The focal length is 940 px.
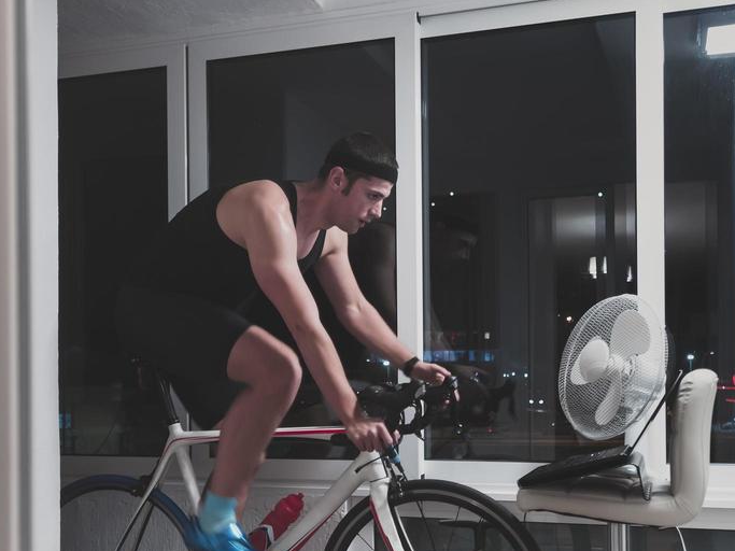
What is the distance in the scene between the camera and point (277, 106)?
332cm

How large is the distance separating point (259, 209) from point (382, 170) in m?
0.42

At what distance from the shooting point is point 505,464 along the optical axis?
120 inches

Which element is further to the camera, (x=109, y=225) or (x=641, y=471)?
(x=109, y=225)

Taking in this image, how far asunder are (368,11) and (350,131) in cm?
41

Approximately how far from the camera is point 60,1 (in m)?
3.20

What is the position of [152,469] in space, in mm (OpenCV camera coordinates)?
(-742, 671, 3186)

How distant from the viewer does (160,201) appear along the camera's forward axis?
3.37 metres

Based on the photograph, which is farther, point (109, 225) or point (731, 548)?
point (109, 225)

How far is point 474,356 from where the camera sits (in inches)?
121

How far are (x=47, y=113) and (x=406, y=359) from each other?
1321 mm

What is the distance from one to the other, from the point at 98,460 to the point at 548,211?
5.97 ft

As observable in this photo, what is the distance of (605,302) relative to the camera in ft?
8.58

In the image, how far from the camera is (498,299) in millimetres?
3079

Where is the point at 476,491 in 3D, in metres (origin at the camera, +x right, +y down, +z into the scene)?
(0.32, 0.64, 2.77)

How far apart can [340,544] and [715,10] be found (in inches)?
79.5

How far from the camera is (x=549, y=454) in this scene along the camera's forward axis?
2992 millimetres

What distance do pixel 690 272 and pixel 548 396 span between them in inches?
22.7

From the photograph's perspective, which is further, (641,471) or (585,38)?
(585,38)

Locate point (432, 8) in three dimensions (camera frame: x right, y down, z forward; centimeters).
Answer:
(21, -89, 320)

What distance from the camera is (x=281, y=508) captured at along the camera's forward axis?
2981 mm
